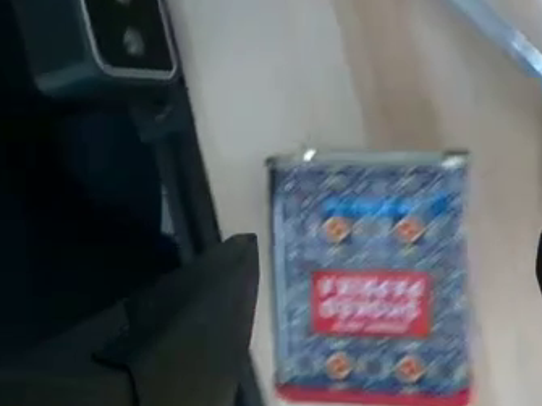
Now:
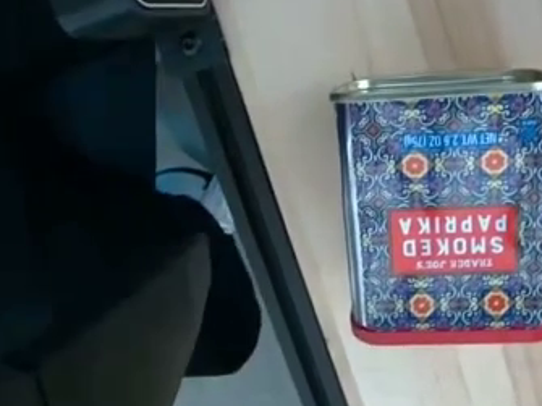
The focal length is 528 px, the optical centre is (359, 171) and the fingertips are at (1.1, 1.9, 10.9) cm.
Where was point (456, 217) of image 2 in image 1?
[373, 281]
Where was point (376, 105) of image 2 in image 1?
[302, 171]
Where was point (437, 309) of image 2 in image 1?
[352, 371]
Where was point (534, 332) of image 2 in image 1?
[446, 400]
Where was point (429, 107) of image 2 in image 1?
[349, 175]
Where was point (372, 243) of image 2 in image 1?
[294, 300]
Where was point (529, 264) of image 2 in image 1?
[441, 332]
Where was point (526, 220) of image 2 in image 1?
[437, 288]
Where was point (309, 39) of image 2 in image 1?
[265, 113]
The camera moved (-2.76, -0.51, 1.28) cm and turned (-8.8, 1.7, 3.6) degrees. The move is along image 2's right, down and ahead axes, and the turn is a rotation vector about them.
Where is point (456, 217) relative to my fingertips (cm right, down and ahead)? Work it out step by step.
In image 1: (373, 281)
Lens distortion: small
Without the rotation = (373, 281) rotated by (8.8, -1.7, -3.6) degrees = (361, 198)
Parallax in x = 361 - 456 = -95 px
Pixels from centre = 361 - 359 = 2 px
Depth = (focal length * move right - pixels from centre * move ahead) / parallax = (528 * (-2.76) - 2 * 1.28) / (-95) = (-1457.28 - 2.56) / (-95) = -1459.84 / (-95) = 15.4 cm
Right of the camera = (x - centre x) * depth / focal length = (456 - 359) * 15.4 / 528 = 2.8 cm
Down from the camera = (y - centre y) * depth / focal length = (217 - 171) * 15.4 / 528 = 1.3 cm
From the fingertips = (right, down, depth) - fingertips = (2.8, 1.3, 15.4) - (1.1, 1.9, 10.9) = (1.7, -0.6, 4.5) cm
Between the fingers? no
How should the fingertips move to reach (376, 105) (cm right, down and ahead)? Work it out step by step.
In image 1: (302, 171)
Lens distortion: small
Without the rotation = (302, 171) rotated by (8.8, -1.7, -3.6) degrees = (283, 93)
Parallax in x = 283 - 376 = -93 px
Pixels from centre = 283 - 359 = -76 px
Depth = (focal length * move right - pixels from centre * move ahead) / parallax = (528 * (-2.76) - (-76) * 1.28) / (-93) = (-1457.28 - (-97.28)) / (-93) = -1360 / (-93) = 14.6 cm
Right of the camera = (x - centre x) * depth / focal length = (376 - 359) * 14.6 / 528 = 0.5 cm
Down from the camera = (y - centre y) * depth / focal length = (105 - 171) * 14.6 / 528 = -1.8 cm
From the fingertips = (right, down, depth) - fingertips = (0.5, -1.8, 14.6) - (1.1, 1.9, 10.9) = (-0.6, -3.7, 3.7) cm
Between the fingers? no
